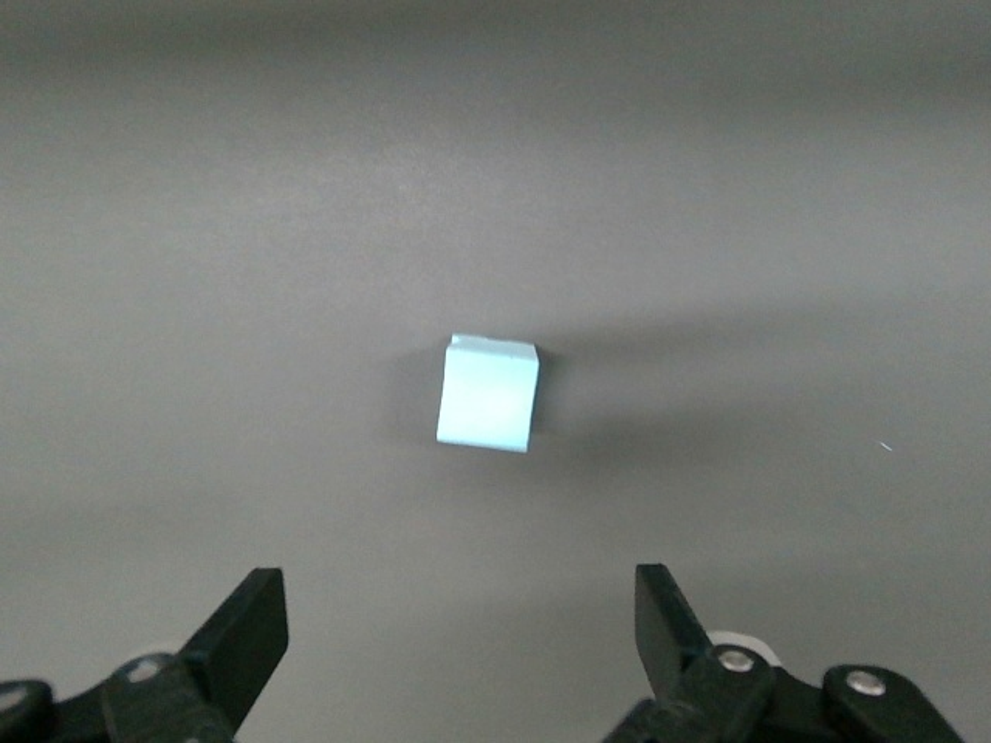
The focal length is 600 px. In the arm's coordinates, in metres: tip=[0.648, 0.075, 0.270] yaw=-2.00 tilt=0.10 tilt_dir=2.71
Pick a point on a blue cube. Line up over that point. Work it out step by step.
Blue cube: at (491, 395)
Spot straight below the gripper: (483, 417)
Gap right in the image ~ 0.005 m
Gap up in the image ~ 0.015 m
Image right, in the arm's axes = (cos(yaw), sin(yaw)) = (cos(-2.00), sin(-2.00)) = (-0.416, -0.909)
Image up, in the arm's axes = (-sin(yaw), cos(yaw)) = (0.909, -0.416)
Move = gap right * image right + gap up * image up = 0.005 * (-0.416, -0.909) + 0.015 * (0.909, -0.416) = (0.012, -0.011) m
Goal = tip + move = (0.648, 0.075) + (0.012, -0.011) = (0.660, 0.064) m
Length of the move = sqrt(0.012**2 + (-0.011)**2) = 0.016 m
Lined up to begin with (within 0.02 m)? 0.016 < 0.02, so yes
